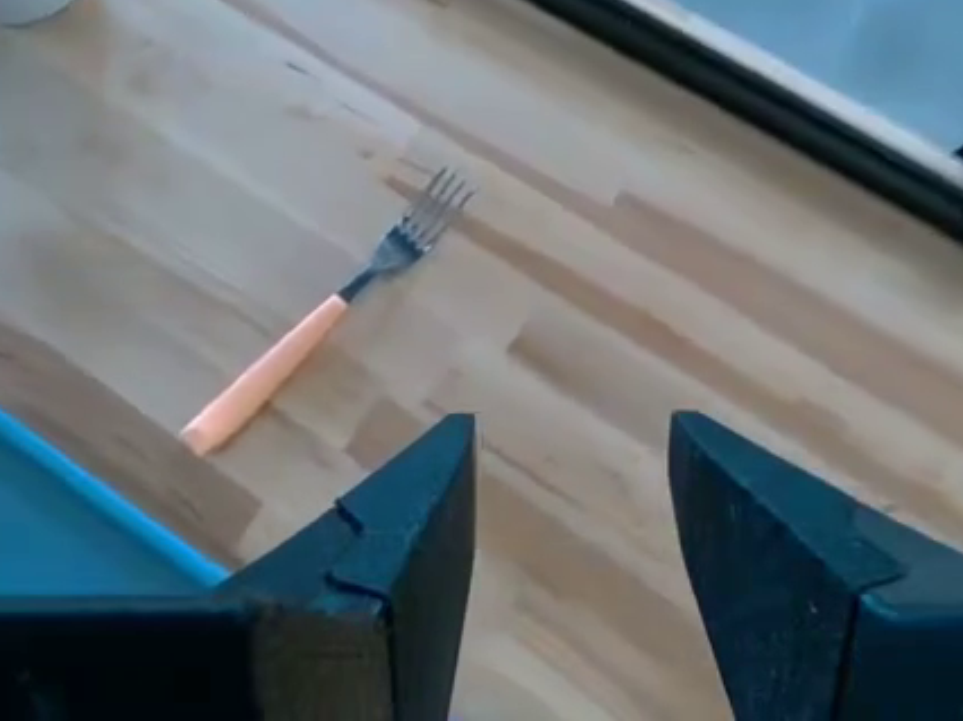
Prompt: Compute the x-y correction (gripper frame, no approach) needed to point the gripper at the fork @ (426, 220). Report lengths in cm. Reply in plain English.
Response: To center the fork @ (426, 220) on the tool axis, the gripper moves 6.1 cm to the left and 4.0 cm down.

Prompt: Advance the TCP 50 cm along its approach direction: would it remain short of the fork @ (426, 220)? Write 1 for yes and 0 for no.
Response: 0

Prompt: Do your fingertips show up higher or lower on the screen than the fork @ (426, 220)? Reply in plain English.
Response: In the image, the fingertips appear lower than the fork @ (426, 220).

